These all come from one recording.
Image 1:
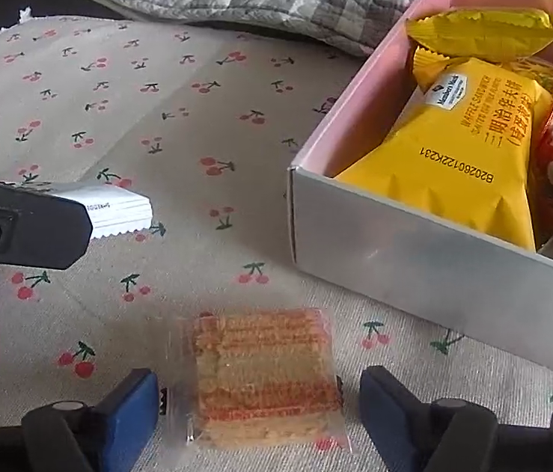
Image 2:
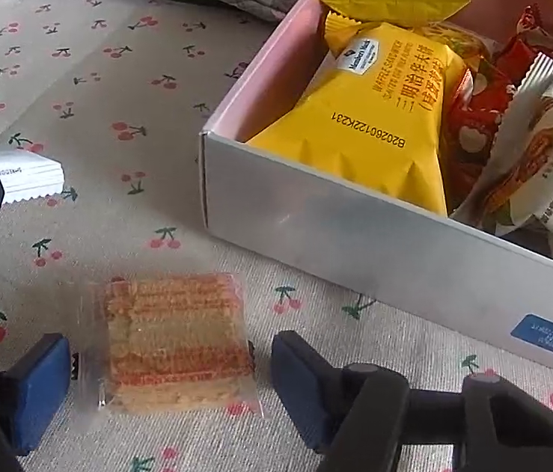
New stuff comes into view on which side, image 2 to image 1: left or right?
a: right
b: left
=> b
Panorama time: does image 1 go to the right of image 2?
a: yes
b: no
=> b
